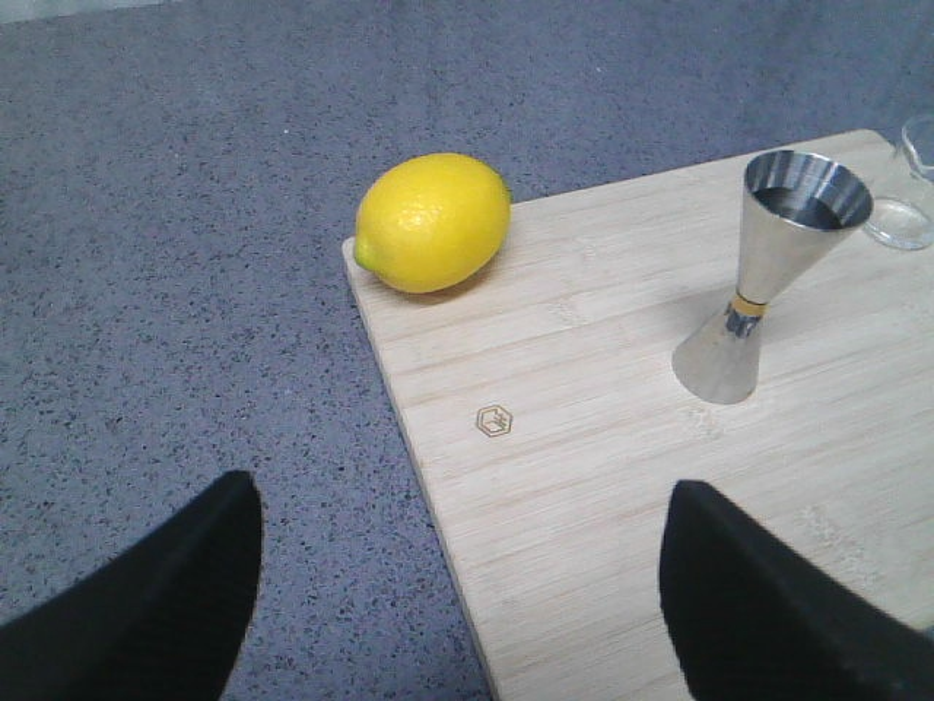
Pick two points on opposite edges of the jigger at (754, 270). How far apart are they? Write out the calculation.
True size ≈ 12.1 cm
Opposite edges: (681, 381), (829, 159)
Size in pixels = √((829 - 681)² + (381 - 159)²) = 267 px
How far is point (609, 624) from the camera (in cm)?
27.9
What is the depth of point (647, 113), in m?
0.531
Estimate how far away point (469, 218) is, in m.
0.345
